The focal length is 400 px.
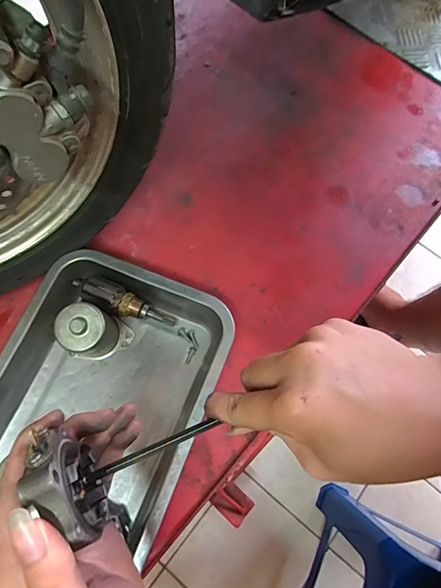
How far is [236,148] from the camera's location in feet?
1.718

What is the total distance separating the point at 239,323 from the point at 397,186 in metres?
0.272

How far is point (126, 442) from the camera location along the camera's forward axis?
0.879ft

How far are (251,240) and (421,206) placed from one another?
0.222 m

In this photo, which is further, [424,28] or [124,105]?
[424,28]

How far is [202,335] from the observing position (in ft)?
1.460

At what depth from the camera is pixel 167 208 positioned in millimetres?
498

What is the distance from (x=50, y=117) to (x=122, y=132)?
0.125 metres

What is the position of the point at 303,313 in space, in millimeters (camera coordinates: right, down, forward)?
(98, 23, 465)

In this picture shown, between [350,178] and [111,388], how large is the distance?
0.391 meters

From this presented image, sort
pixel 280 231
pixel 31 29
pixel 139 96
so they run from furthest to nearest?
pixel 280 231
pixel 139 96
pixel 31 29

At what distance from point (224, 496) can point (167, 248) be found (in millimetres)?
374

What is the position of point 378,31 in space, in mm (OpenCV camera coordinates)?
(234, -388, 586)

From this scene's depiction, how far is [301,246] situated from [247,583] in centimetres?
57.4

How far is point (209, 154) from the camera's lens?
20.49 inches

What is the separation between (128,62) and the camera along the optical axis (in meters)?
0.305

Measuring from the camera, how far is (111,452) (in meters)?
0.267

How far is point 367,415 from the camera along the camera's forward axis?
19.4 centimetres

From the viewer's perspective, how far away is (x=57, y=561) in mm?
181

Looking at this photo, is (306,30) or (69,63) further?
(306,30)

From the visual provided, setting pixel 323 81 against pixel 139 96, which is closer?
pixel 139 96

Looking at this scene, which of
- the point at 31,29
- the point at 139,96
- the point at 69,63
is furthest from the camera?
the point at 139,96

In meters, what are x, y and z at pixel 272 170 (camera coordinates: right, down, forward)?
(0.068, -0.160, 0.518)
